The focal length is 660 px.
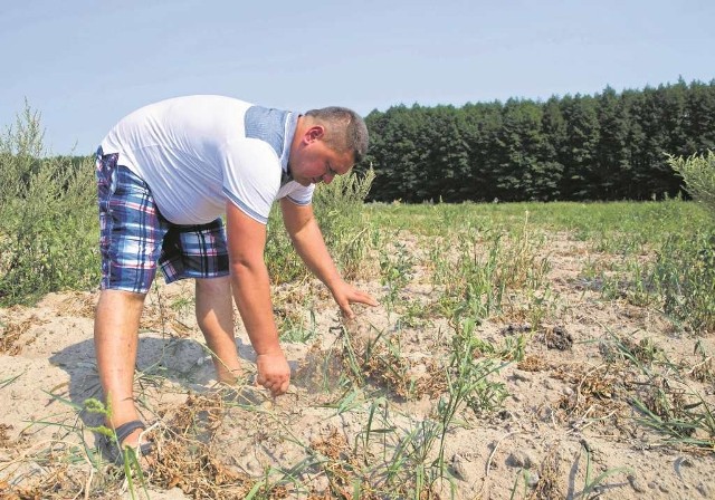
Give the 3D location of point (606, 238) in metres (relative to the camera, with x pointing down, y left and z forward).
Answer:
(-0.14, -2.93, 7.73)

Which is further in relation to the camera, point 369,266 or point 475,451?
point 369,266

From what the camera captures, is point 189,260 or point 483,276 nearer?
point 189,260

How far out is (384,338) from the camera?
9.25ft

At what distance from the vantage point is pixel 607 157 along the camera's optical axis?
37188mm

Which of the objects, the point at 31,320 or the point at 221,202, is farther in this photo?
the point at 31,320

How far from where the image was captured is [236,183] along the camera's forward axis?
2.23m

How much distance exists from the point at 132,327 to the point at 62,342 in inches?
54.1

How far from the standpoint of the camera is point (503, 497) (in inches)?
83.7

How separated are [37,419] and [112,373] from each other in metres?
0.52

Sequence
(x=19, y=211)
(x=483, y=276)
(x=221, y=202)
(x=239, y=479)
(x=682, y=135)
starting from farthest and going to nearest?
(x=682, y=135) → (x=19, y=211) → (x=483, y=276) → (x=221, y=202) → (x=239, y=479)

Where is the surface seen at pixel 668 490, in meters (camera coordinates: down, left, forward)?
(0.76, -0.98, 2.07)

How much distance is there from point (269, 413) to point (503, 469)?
0.80 m

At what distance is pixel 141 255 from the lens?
2594 mm

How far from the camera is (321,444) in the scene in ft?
7.26

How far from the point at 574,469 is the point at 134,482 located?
4.69 ft

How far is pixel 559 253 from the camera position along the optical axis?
6816 millimetres

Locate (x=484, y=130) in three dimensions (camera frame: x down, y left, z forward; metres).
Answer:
(-7.94, -8.38, 43.38)

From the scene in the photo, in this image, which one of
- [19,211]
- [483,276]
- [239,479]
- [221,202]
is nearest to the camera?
[239,479]

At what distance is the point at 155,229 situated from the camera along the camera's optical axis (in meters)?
2.67

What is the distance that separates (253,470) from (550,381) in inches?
53.5

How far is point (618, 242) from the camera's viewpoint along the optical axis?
7066 millimetres

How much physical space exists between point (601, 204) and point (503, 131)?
79.7 ft
